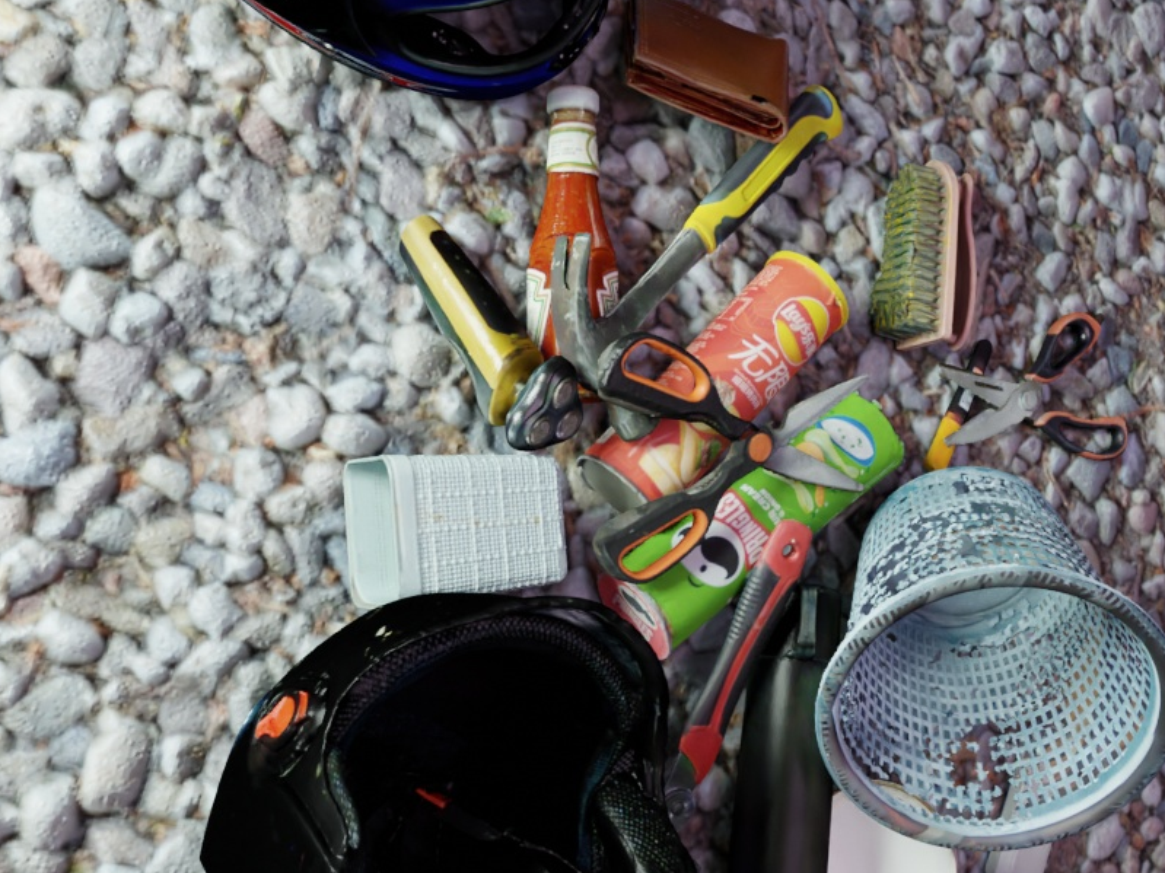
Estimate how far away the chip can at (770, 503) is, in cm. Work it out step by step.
Opposite edges: (627, 619), (881, 409)
Real span parallel to the image plane ≈ 22.7 cm
Span in the image = √((881 - 627)² + (619 - 409)²) = 330 px
Focal length ≈ 1340 px
Depth = focal length · real span / span in the image = 1340 · 22.7 / 330 = 92.2 cm
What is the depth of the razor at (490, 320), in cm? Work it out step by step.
Opposite edges: (400, 233), (577, 429)
Real span parallel to the image plane ≈ 16.2 cm
Span in the image = √((577 - 400)² + (429 - 233)²) = 264 px
Depth = focal length · real span / span in the image = 1340 · 16.2 / 264 = 82.2 cm
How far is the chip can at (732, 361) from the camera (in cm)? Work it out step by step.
Opposite edges: (827, 272), (606, 504)
Real span parallel to the image plane ≈ 21.9 cm
Span in the image = √((827 - 606)² + (504 - 272)²) = 320 px
Depth = focal length · real span / span in the image = 1340 · 21.9 / 320 = 91.7 cm
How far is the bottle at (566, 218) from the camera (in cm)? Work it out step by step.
Opposite edges: (554, 88), (554, 355)
Real span parallel to the image plane ≈ 17.5 cm
Span in the image = 355 - 88 = 267 px
Depth = focal length · real span / span in the image = 1340 · 17.5 / 267 = 87.8 cm
